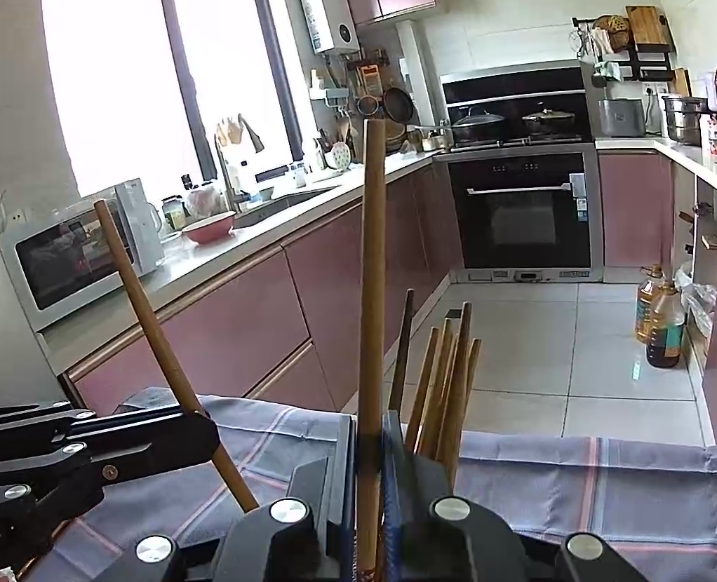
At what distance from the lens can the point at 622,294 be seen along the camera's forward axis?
79.28 inches

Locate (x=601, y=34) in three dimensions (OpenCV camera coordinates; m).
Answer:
(1.440, -1.582, 1.951)

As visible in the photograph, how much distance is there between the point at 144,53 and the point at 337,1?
136.0 centimetres

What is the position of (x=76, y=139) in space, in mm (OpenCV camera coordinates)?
(-1035, -580, 1271)

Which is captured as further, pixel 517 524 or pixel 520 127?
pixel 520 127

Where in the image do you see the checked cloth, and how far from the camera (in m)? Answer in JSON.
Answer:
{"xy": [678, 511], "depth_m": 0.228}

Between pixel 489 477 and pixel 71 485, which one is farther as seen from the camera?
pixel 489 477

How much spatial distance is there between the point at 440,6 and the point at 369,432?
290.4 cm

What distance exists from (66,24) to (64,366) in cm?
140.7

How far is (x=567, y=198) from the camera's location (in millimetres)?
2076

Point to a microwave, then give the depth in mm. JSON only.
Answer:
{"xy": [81, 259], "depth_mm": 876}

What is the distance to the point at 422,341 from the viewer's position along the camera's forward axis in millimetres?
2084

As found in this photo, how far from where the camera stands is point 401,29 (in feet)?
8.300

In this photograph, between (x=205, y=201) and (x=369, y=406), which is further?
(x=205, y=201)

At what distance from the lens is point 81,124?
1286 mm

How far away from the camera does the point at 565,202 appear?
2097mm

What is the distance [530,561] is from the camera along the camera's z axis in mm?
64

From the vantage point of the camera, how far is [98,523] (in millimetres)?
357

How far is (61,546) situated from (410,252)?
1.962 metres
